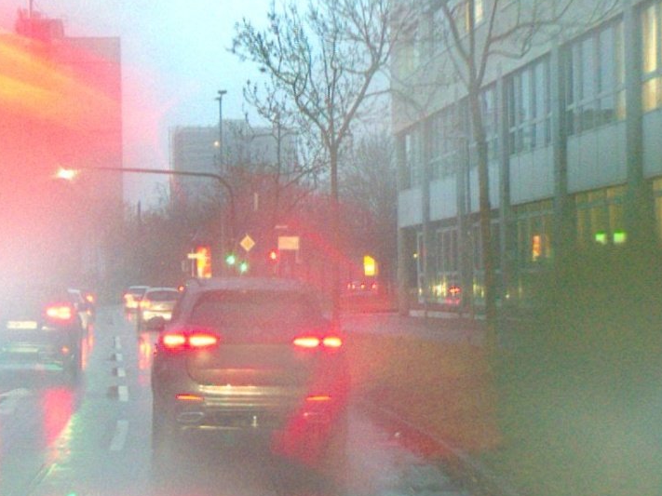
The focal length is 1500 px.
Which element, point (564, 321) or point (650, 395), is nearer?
point (650, 395)

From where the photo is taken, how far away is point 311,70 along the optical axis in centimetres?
3110

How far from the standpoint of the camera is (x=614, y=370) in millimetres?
17677

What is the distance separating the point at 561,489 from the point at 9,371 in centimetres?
1611

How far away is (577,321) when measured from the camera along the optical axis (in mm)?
36053

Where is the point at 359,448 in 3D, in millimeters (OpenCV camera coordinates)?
(256, 1689, 13283)

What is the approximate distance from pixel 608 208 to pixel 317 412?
22.6 meters

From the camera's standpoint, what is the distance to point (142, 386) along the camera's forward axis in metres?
13.2

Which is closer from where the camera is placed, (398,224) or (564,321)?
(398,224)

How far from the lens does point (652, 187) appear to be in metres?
31.8

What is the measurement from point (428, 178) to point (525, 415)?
3865 cm

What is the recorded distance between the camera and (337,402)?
13.3 m

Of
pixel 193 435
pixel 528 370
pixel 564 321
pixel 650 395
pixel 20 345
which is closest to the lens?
pixel 193 435

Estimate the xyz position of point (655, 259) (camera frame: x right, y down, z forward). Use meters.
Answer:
(6.86, 0.23, 31.81)

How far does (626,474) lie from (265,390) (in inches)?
154

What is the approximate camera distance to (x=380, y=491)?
1314 centimetres

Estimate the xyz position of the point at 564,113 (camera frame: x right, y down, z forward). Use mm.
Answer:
(5784, -3160, 37224)

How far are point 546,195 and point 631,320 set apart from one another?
7572 mm

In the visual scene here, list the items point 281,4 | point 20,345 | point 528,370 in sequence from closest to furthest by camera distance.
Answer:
1. point 528,370
2. point 20,345
3. point 281,4

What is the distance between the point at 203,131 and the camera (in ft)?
43.6

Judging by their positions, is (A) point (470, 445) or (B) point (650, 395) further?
(B) point (650, 395)

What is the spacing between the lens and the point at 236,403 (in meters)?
13.2

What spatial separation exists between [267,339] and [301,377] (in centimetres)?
44
